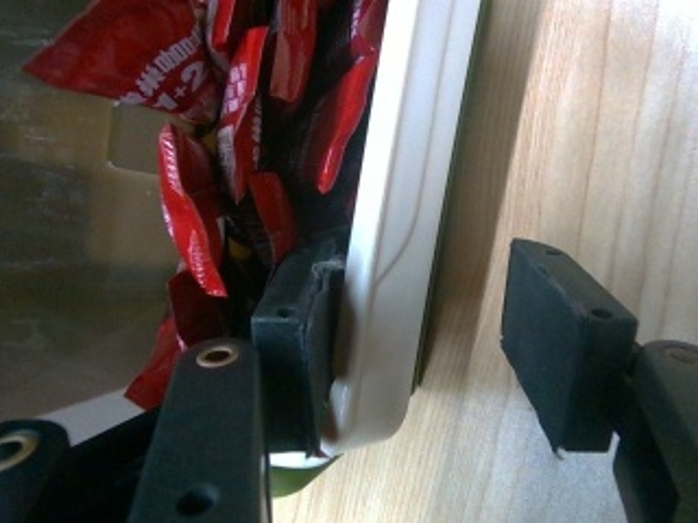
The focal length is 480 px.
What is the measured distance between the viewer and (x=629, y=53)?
0.110 metres

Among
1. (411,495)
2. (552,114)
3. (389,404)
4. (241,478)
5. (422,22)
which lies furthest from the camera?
(411,495)

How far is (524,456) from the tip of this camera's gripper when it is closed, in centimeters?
6.2

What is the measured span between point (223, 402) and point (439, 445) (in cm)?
11.6

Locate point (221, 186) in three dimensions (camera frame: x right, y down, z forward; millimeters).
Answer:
(-26, -16, 100)

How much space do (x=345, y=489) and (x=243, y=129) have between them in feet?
0.534

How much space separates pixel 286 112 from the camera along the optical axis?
114 mm

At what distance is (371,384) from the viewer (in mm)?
89

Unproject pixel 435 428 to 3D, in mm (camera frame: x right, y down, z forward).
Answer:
(30, 57, 160)

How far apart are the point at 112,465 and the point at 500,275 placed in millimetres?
110

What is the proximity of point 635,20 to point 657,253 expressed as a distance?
0.056 meters

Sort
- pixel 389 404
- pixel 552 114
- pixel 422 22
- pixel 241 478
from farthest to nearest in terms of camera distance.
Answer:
pixel 552 114 > pixel 389 404 > pixel 422 22 > pixel 241 478

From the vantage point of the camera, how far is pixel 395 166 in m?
0.085

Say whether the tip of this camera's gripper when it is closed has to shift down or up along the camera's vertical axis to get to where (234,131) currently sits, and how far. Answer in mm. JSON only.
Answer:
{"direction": "up", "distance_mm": 33}

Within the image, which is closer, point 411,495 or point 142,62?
point 142,62

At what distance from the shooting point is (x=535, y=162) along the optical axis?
0.428ft

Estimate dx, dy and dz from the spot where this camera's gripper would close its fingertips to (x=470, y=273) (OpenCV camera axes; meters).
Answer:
(0.022, -0.004, 0.036)

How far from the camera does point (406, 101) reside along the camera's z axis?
0.083 metres

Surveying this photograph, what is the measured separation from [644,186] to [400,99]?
0.066 m

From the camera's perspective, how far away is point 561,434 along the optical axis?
75mm

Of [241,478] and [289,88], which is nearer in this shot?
[241,478]

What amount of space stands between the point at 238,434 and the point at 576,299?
0.054 meters

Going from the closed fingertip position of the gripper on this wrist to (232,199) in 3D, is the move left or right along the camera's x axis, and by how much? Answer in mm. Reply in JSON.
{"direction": "left", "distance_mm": 41}

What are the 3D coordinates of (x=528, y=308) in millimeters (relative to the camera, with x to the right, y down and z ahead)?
(35, 9, 89)

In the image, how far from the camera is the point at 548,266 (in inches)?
3.40

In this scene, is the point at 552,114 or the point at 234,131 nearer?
the point at 234,131

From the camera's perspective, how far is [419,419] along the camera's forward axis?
0.542ft
